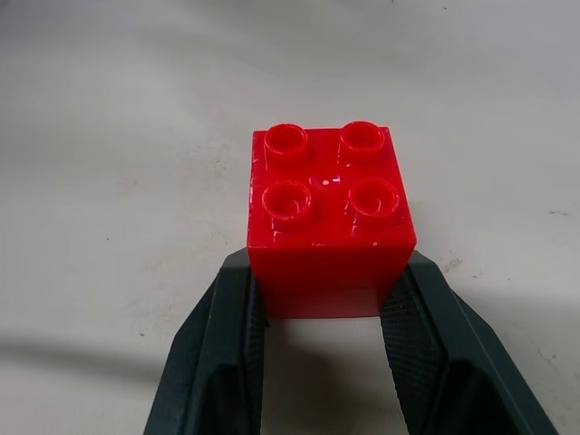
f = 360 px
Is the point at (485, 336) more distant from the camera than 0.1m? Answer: no
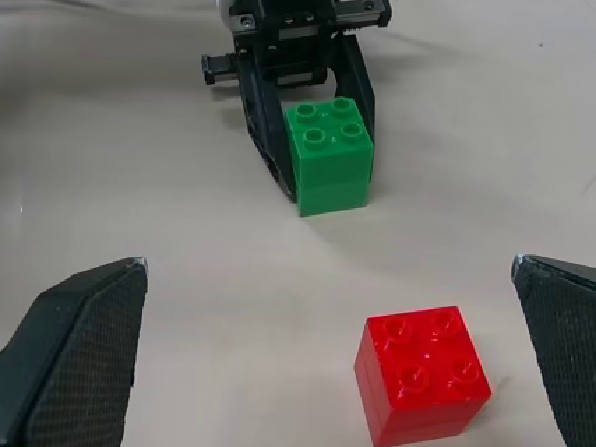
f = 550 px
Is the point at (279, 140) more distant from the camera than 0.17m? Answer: yes
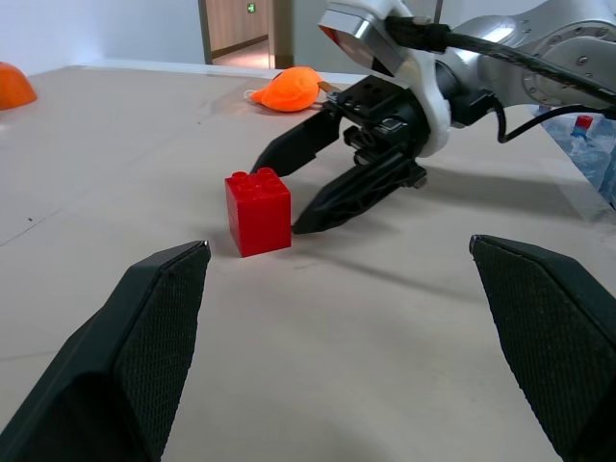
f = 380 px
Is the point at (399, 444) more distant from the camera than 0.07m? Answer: yes
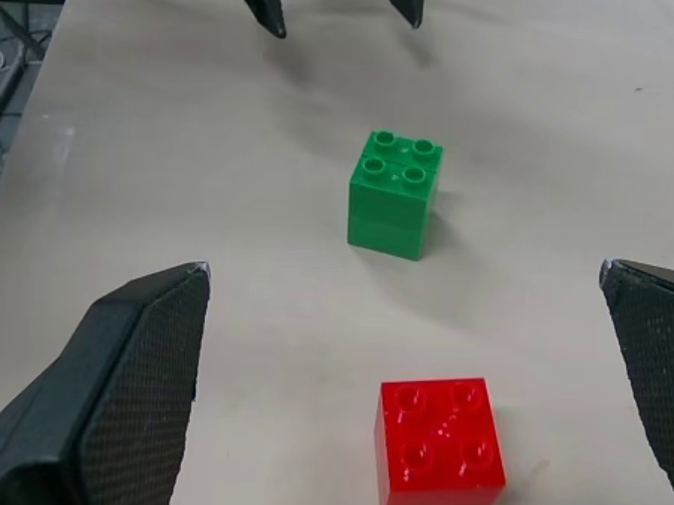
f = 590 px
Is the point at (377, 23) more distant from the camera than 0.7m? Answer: no
